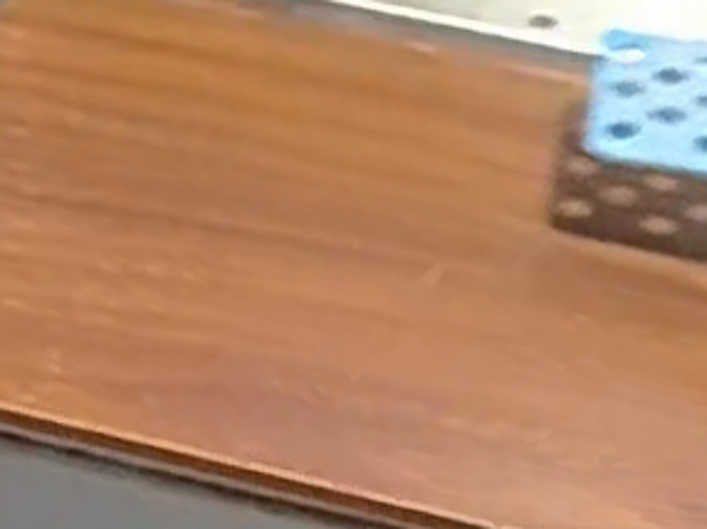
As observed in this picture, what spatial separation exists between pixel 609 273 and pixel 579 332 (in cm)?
3.4

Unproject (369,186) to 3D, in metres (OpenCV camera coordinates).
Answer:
(0.006, -0.029, 0.579)

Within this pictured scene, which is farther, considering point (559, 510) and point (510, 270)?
point (510, 270)

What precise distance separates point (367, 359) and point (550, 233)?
0.332ft

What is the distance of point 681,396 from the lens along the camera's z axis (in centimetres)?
52.1

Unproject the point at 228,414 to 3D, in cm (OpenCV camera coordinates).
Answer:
(-4.0, 4.7, 48.8)

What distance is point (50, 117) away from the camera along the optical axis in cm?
57.9

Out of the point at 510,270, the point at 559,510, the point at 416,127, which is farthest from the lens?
the point at 416,127

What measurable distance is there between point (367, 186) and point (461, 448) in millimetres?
127

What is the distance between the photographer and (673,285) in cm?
56.1

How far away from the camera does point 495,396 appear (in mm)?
505

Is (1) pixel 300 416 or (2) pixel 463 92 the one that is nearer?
(1) pixel 300 416

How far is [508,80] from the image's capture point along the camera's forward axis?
633 millimetres

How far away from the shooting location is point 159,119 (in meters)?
0.589

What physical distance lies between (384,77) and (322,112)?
0.038m

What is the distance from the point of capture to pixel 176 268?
1.752ft

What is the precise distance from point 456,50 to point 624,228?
11.6 centimetres

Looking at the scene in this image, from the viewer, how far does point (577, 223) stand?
578 millimetres

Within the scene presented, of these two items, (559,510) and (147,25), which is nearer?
(559,510)

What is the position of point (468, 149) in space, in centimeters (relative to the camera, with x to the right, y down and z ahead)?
(4.4, -4.4, 60.0)

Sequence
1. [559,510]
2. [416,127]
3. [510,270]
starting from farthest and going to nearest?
[416,127]
[510,270]
[559,510]

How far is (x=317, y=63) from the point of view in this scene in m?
0.629

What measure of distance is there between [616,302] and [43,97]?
0.742 feet
